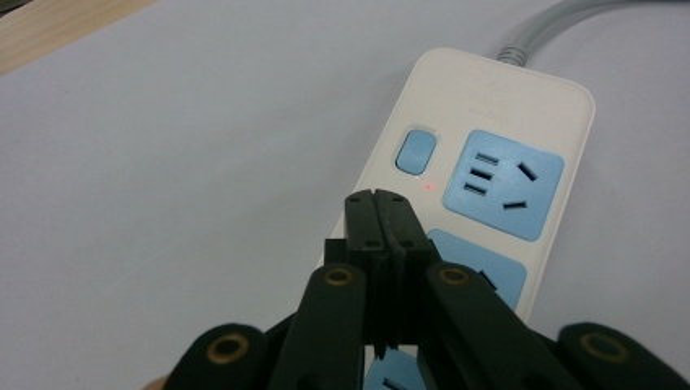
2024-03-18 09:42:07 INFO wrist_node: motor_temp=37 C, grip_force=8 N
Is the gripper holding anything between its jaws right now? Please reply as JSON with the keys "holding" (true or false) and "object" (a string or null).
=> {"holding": false, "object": null}
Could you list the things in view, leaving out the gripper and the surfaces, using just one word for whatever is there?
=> Extension
What depth does the camera see point column 422, row 291 at (centimetres)? Roughly is fine. Answer in JSON.
=> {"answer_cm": 7}
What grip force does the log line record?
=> The log line records a grip force of 8 N.
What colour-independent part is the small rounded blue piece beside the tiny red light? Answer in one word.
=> Switch
